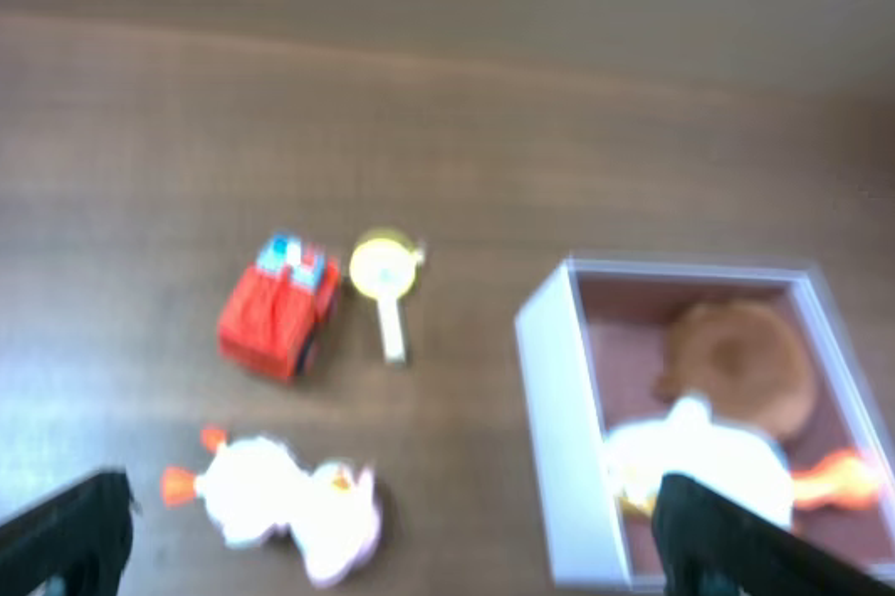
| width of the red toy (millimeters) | 58 |
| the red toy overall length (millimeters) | 90 |
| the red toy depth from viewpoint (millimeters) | 336 |
